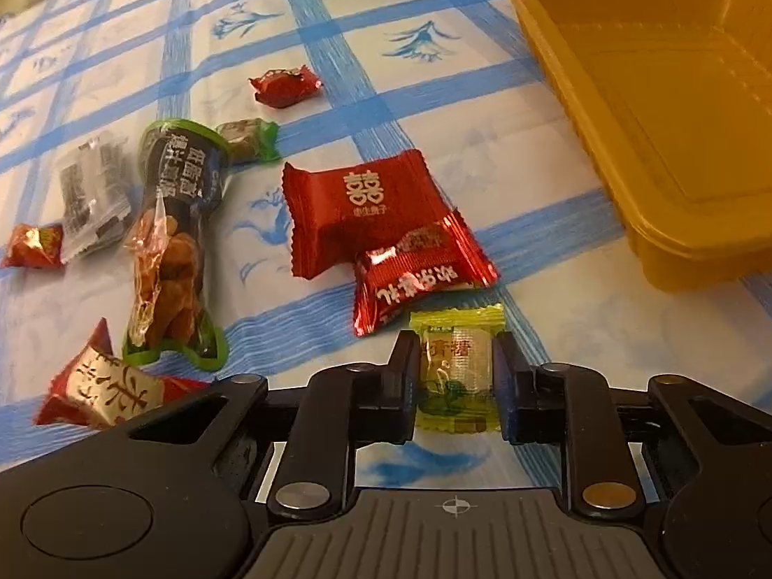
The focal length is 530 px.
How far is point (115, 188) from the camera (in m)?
0.221
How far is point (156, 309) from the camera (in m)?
0.169
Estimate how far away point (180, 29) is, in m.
0.386
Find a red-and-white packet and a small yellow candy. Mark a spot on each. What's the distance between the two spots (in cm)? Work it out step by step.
Red-and-white packet: at (106, 386), depth ~ 13.9 cm
Small yellow candy: at (456, 378), depth ~ 13.1 cm
Difference across the image ~ 11.7 cm
Depth difference = 13.9 - 13.1 = 0.8 cm
Total distance = sqrt(difference across the image**2 + depth difference**2) = sqrt(11.7**2 + 0.8**2) = 11.7 cm
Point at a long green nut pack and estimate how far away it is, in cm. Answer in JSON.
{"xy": [174, 225], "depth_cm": 18.3}
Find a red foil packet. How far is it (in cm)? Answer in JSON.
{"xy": [422, 282], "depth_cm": 17.9}
